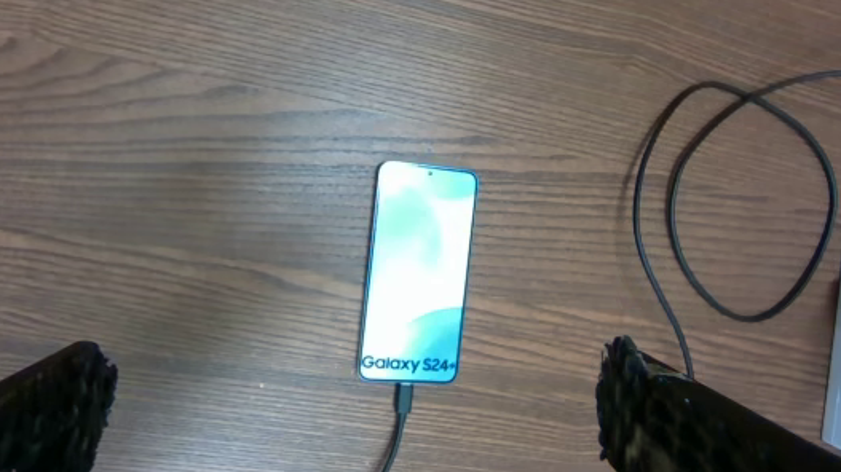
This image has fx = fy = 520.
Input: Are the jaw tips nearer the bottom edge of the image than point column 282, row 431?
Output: no
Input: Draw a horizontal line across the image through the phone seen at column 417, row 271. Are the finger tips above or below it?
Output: below
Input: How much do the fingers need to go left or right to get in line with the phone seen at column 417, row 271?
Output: 1.6 inches right
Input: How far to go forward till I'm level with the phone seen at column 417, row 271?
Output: 9.5 inches
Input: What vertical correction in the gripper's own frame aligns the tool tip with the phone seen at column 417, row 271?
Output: 5.8 inches down
